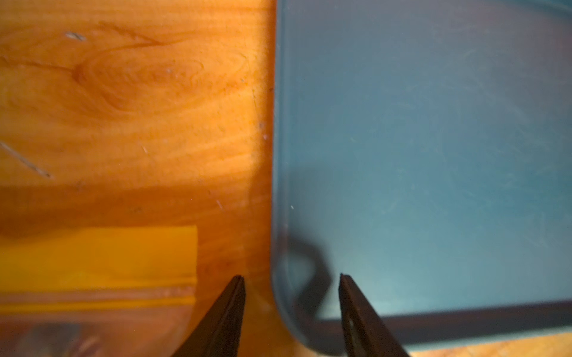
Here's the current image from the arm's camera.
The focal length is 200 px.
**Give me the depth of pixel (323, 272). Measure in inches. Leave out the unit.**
4.1

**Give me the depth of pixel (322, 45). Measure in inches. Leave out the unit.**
5.2

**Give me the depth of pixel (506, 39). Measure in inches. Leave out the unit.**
6.6

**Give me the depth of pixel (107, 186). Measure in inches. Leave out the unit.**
3.8

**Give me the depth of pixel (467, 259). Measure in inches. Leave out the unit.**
4.5

